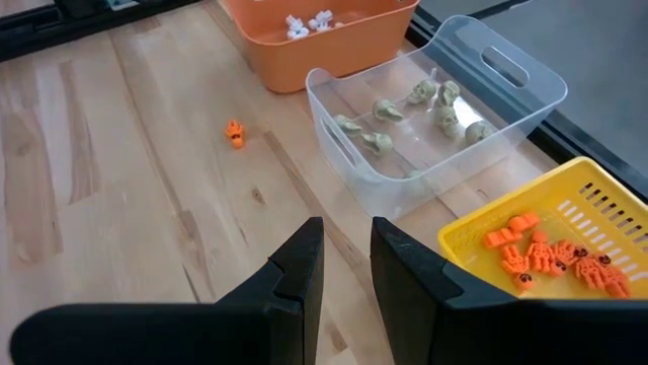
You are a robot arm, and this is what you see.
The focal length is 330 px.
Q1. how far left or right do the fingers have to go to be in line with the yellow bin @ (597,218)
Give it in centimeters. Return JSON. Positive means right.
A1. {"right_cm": 21.5}

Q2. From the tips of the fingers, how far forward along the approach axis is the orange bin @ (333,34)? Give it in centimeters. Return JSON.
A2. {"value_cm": 26.7}

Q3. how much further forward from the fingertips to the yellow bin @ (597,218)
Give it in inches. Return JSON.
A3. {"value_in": 5.7}

